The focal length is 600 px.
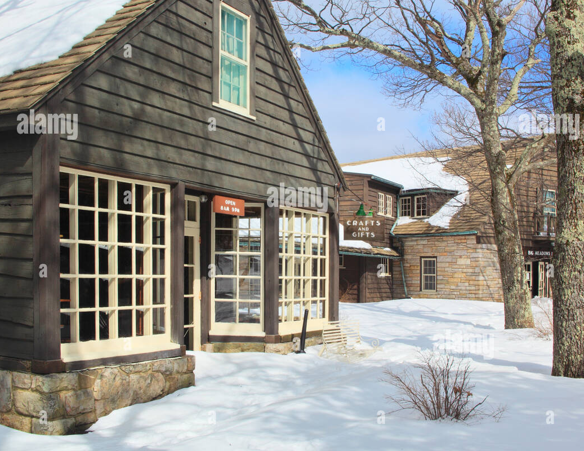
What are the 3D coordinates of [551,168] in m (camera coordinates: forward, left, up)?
(29.68, -12.82, 2.80)

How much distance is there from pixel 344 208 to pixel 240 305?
17331mm

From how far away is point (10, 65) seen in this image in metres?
7.41

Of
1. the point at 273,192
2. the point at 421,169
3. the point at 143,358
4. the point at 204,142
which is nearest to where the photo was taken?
the point at 143,358

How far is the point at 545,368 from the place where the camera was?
378 inches

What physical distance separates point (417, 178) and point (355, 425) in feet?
83.0

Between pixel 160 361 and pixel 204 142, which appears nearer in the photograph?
pixel 160 361

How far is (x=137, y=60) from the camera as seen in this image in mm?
8100

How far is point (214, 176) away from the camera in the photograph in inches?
377

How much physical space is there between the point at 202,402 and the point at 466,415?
11.1 ft

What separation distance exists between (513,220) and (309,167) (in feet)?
21.9

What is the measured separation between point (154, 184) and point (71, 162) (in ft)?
5.14

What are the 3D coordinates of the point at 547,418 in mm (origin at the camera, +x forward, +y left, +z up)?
(5877, -2498, -1883)

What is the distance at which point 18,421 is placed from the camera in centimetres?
650

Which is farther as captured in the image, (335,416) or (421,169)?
(421,169)

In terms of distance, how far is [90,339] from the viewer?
8.79 meters

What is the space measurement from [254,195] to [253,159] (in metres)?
0.64

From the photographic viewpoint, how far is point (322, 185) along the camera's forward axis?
12704 mm

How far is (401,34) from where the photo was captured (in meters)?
16.1

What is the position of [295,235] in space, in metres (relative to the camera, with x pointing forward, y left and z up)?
(11.86, -0.08, -0.19)

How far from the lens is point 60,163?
6874mm

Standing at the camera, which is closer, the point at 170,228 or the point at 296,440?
the point at 296,440

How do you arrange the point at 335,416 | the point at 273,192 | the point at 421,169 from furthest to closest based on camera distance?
the point at 421,169 > the point at 273,192 > the point at 335,416
